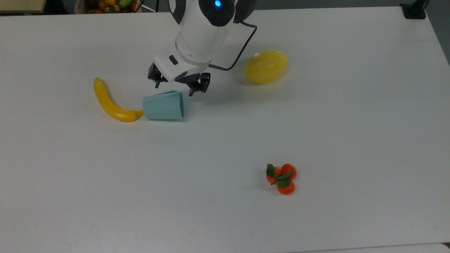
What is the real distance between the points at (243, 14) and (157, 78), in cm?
27.2
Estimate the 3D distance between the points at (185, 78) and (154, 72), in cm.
8.9
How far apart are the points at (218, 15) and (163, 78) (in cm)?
28.2
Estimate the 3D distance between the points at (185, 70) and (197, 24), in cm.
11.9
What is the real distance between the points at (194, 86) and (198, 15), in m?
0.278
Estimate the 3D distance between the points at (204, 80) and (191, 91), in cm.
7.7
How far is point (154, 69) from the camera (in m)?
0.741
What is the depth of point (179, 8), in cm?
59.4
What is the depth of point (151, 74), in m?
0.765
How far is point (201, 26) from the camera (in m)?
0.552
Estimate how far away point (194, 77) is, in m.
0.725
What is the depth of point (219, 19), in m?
0.547
